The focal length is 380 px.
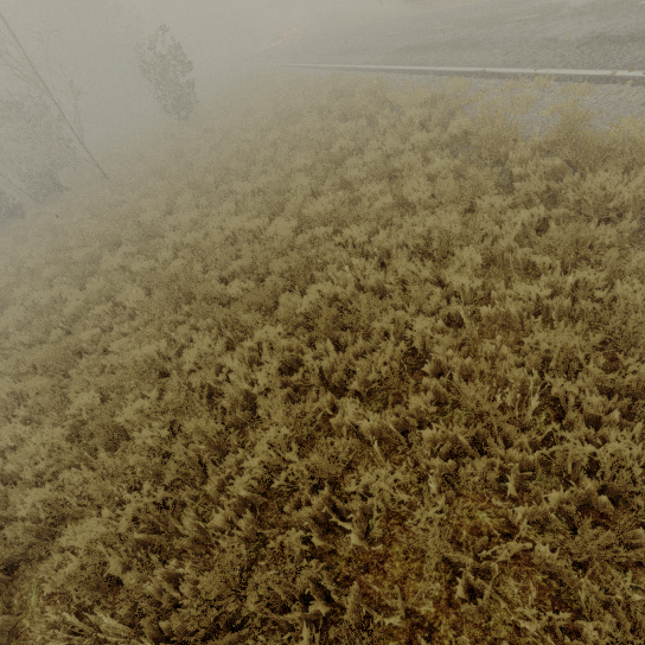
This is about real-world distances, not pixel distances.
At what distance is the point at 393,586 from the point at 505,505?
1.20 m

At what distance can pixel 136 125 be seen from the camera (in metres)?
34.8

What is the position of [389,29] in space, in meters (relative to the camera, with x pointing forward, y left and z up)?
(23.39, -3.99, 17.29)

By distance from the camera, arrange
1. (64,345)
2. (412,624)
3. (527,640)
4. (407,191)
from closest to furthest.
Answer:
(527,640) < (412,624) < (407,191) < (64,345)

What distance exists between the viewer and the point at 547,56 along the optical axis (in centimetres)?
1022

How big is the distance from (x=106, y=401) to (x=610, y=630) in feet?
22.8

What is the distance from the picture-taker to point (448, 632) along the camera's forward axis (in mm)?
2755

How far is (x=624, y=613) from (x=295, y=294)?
5.16m

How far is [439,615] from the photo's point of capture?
2849 mm

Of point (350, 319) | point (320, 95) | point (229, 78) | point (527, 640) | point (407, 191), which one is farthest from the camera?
point (229, 78)

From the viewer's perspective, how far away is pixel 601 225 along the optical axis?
5020 mm

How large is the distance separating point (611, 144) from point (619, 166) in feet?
3.10

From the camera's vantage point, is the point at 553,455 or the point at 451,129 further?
the point at 451,129

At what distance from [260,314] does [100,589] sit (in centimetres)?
380

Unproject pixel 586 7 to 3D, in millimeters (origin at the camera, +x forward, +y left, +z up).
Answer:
(11882, -7951, 9432)

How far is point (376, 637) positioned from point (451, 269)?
167 inches

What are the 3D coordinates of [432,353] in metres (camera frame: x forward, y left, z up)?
(4.37, -1.27, -0.38)

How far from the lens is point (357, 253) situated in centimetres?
697

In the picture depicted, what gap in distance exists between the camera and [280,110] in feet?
53.1

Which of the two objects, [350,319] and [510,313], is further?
[350,319]

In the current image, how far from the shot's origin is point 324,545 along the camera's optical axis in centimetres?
346

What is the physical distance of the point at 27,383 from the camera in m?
6.73

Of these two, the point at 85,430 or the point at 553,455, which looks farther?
the point at 85,430
